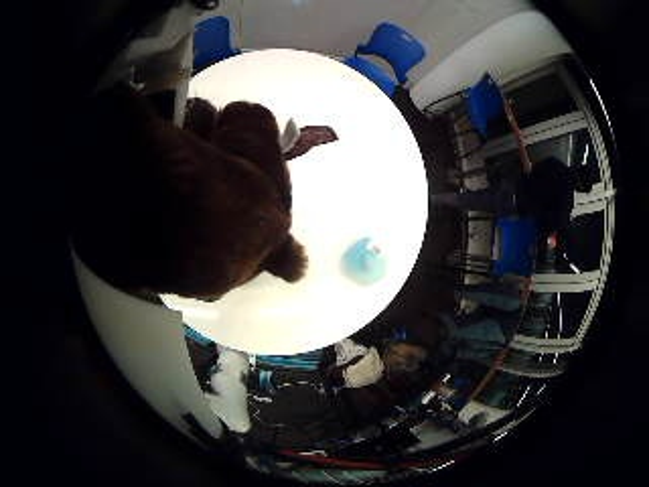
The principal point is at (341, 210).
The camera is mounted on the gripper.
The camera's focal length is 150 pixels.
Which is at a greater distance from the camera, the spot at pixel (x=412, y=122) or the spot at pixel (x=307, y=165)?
The spot at pixel (x=412, y=122)
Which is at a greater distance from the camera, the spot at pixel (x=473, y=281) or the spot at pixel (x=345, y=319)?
The spot at pixel (x=473, y=281)
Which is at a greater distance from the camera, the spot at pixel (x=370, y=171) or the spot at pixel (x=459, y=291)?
The spot at pixel (x=459, y=291)
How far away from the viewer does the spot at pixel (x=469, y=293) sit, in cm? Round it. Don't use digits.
Ninety-one centimetres
